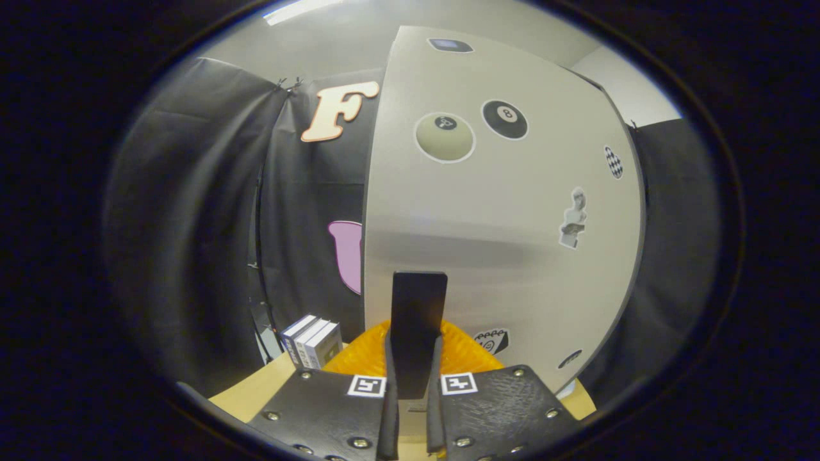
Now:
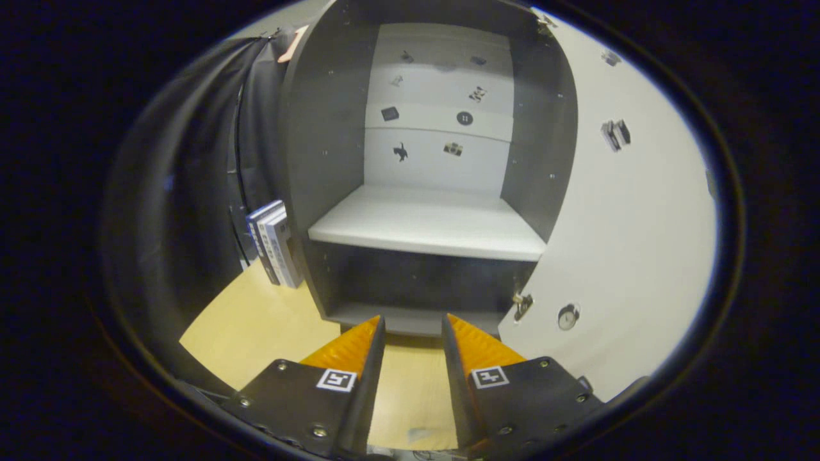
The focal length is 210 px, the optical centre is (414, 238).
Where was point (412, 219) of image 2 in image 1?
hidden
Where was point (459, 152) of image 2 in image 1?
hidden
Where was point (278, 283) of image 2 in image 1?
hidden
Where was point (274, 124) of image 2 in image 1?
[302, 227]
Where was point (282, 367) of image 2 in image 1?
on the gripper
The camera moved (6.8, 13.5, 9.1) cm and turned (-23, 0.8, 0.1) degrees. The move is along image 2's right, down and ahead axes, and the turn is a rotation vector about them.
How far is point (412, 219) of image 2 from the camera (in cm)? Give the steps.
Same point in image 1: hidden, so can't triangulate
Estimated depth ≈ 30.6 cm
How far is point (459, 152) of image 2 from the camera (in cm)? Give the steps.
Same point in image 1: hidden, so can't triangulate
Estimated depth ≈ 43.4 cm
